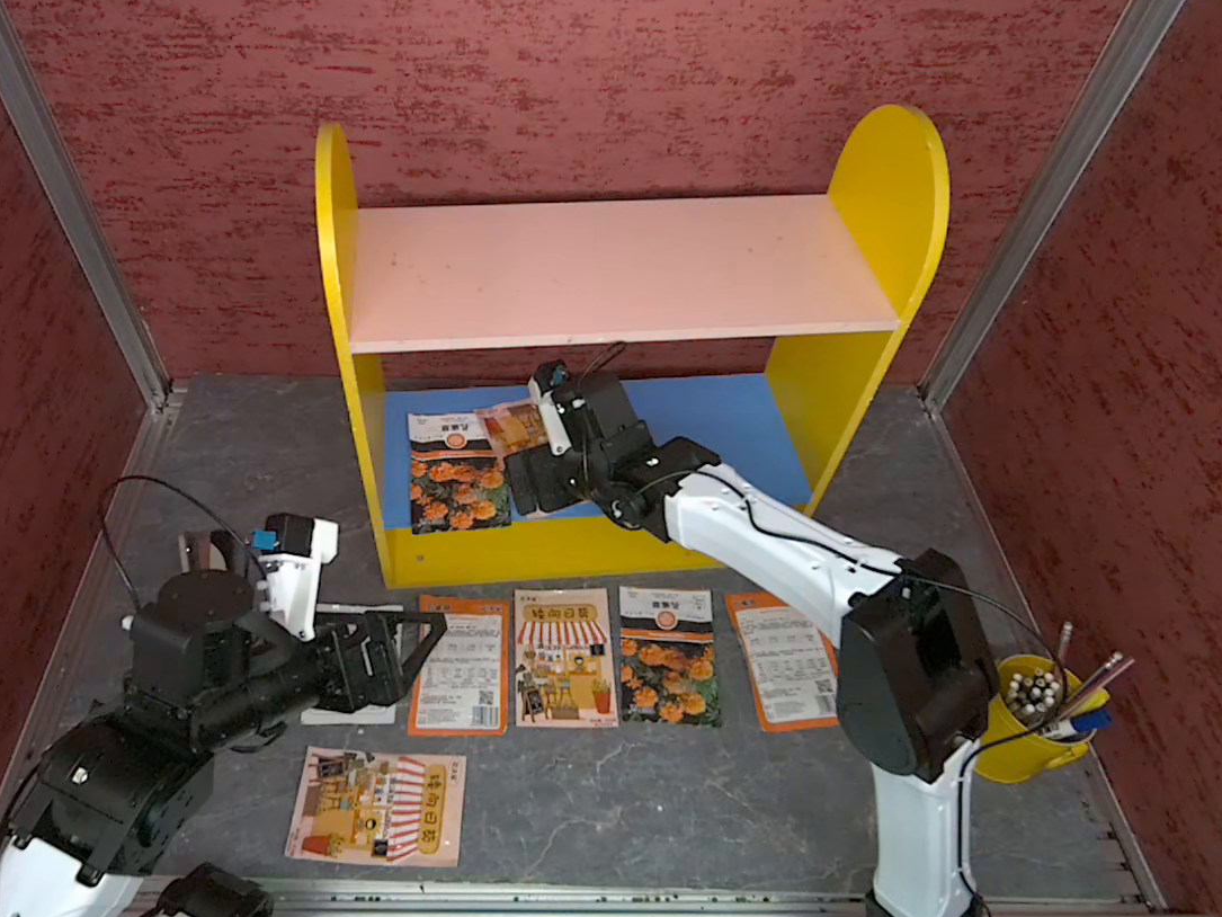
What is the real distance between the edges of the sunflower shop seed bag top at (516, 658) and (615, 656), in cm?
11.6
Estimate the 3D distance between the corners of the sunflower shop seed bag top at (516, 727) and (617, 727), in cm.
11.3
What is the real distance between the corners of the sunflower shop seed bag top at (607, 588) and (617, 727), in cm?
16.7
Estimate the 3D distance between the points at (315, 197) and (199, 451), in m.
0.63
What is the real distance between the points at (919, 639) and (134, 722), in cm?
52.7
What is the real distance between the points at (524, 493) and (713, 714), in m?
0.33
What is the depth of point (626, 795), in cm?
85.7
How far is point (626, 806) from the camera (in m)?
0.85
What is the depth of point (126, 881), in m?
0.46
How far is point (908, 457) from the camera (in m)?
1.17
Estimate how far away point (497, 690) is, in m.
0.92
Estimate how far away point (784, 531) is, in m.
0.59
